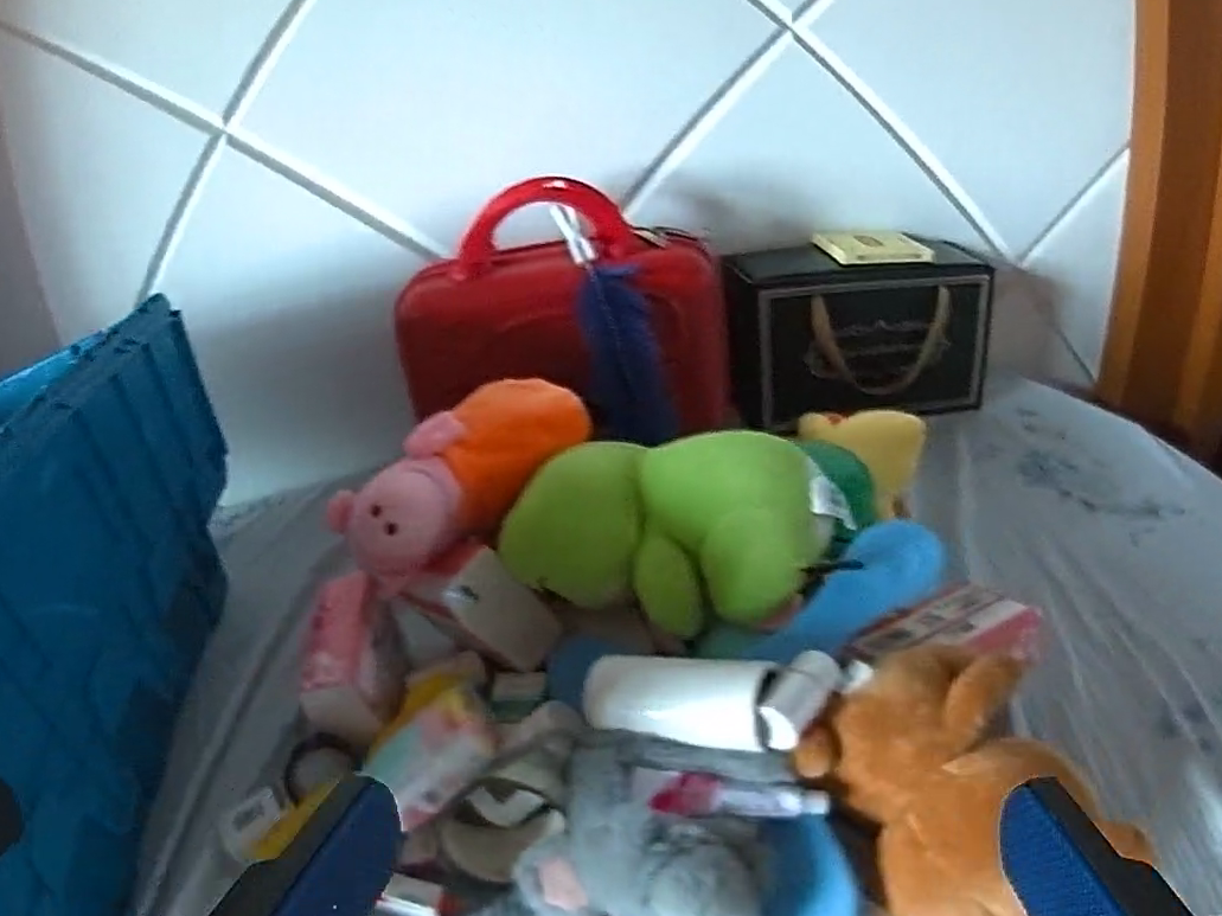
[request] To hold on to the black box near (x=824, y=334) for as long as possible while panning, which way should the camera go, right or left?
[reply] Right.
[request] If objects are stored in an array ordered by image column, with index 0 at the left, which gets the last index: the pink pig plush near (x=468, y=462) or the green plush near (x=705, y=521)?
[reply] The green plush.
